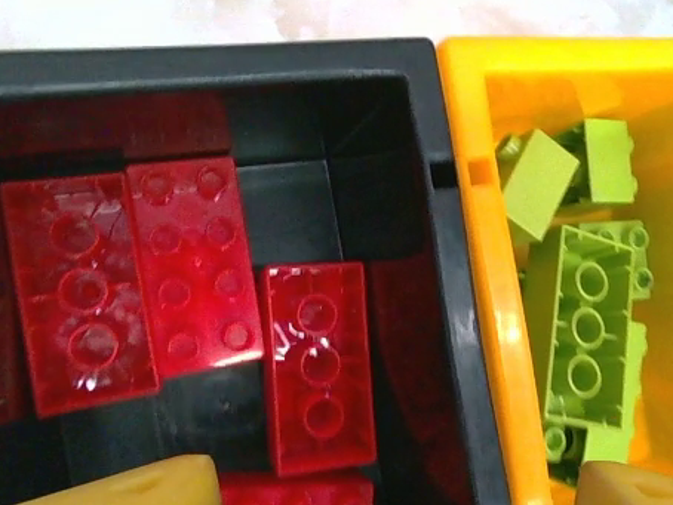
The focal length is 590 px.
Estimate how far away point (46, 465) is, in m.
0.157
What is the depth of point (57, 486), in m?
0.163
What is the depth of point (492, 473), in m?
0.142
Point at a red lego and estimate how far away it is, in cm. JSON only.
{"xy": [68, 225], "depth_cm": 16.2}
